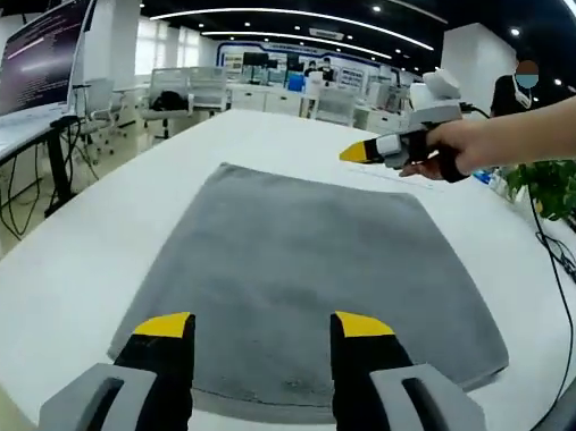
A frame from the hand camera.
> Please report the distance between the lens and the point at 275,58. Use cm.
487.9 cm.
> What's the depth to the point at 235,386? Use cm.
12.8 cm.
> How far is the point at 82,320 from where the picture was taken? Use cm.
13.2 cm.
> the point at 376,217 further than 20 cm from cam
Yes.
